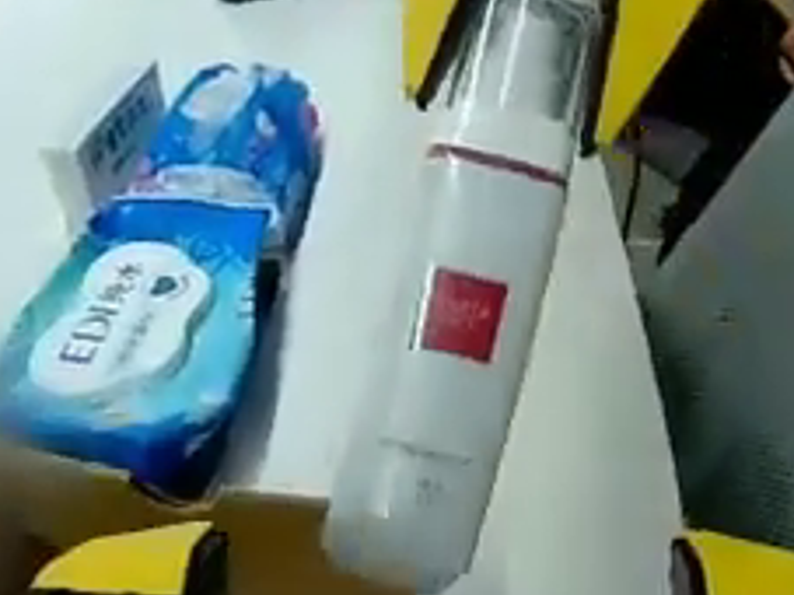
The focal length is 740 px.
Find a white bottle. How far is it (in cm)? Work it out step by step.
Position in the image: (410, 491)
Edges: (409, 270), (537, 305)
Apparent size = √((537 - 409)² + (305 - 270)²) = 133 px
True size ≈ 2.4 cm
Distance = focal length · true size / apparent size = 740 · 2.4 / 133 = 13.4 cm
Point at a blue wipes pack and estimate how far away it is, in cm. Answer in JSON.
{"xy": [117, 372], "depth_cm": 29.0}
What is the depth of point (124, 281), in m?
0.34
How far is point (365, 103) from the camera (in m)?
0.57
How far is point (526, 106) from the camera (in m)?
0.14
